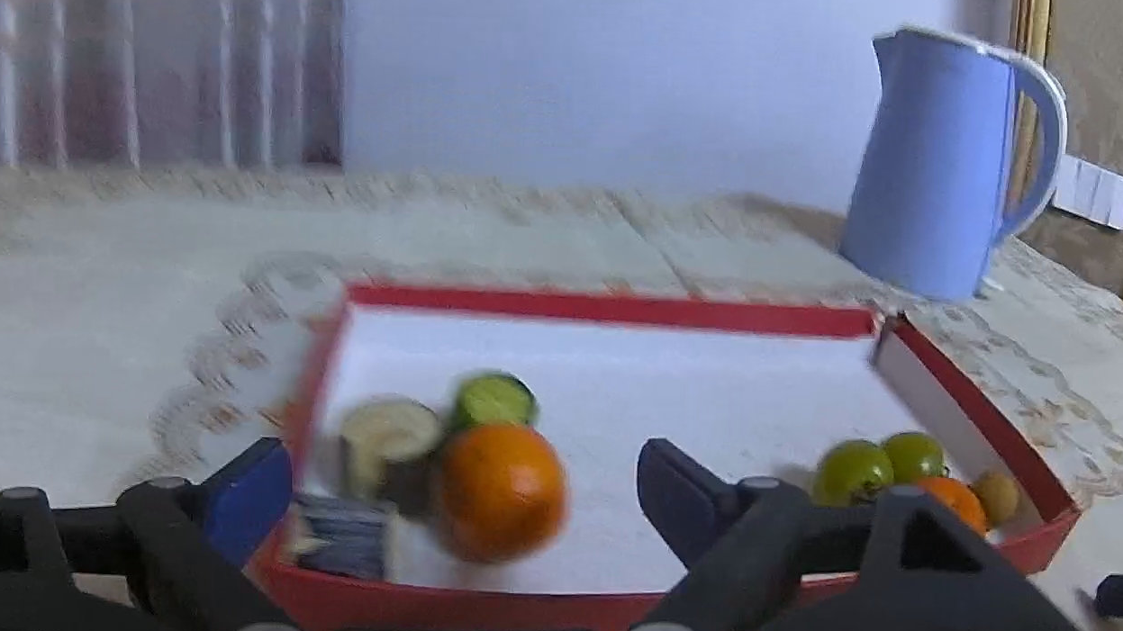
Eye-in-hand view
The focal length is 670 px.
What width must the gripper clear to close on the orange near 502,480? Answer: around 39 mm
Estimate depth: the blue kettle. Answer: around 477 mm
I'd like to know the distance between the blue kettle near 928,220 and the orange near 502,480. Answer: around 488 mm
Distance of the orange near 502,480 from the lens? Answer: around 197 mm
